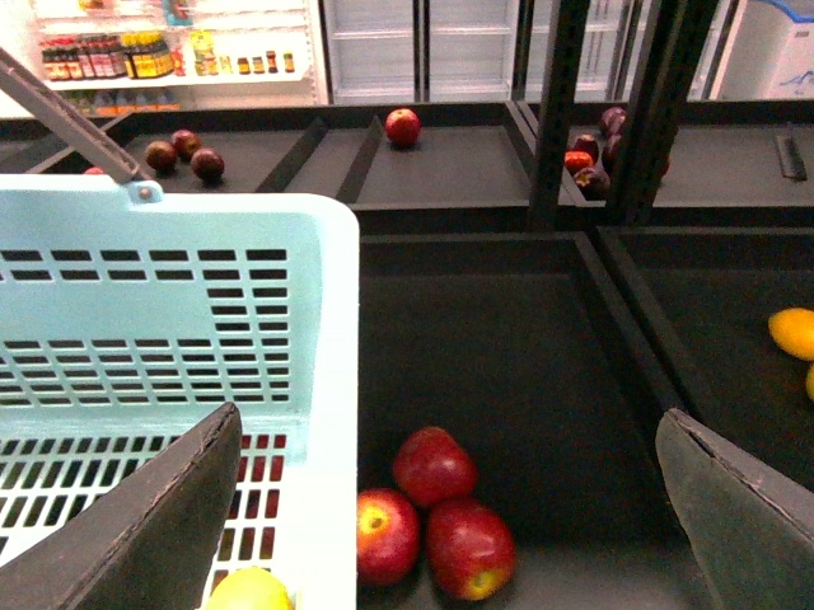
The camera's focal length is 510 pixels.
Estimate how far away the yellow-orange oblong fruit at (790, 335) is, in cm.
72.7
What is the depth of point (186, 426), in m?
0.398
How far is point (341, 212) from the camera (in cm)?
29.0
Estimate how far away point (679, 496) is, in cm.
9.2
